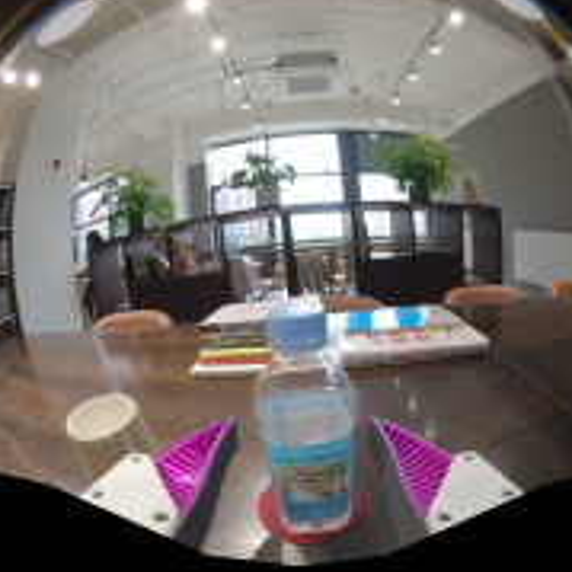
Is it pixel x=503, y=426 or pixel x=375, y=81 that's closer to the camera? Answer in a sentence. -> Weighing pixel x=503, y=426 against pixel x=375, y=81 for camera distance, the nearer is pixel x=503, y=426.
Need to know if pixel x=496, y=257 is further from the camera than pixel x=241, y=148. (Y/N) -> N.
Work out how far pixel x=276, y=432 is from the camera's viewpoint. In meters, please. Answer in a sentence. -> The z-distance from the camera to pixel x=276, y=432 is 0.13 metres.
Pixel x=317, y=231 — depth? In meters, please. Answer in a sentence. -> The photo places pixel x=317, y=231 at a depth of 6.18 metres.
